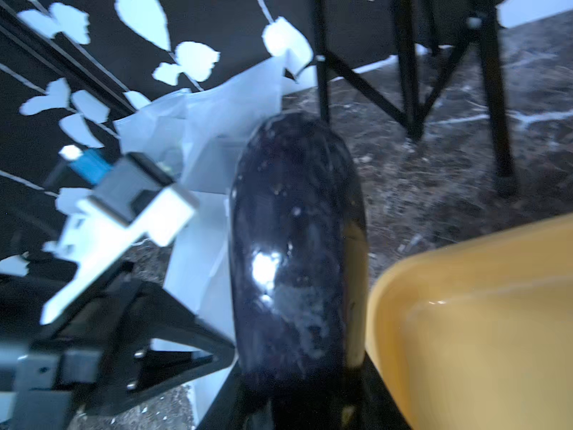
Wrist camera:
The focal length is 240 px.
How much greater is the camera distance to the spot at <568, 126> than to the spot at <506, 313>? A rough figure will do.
4cm
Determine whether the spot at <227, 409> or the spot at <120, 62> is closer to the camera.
the spot at <227, 409>
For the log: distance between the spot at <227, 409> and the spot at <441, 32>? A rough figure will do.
47cm
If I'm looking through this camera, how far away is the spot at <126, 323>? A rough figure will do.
15cm
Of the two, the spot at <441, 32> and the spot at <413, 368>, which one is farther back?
the spot at <441, 32>
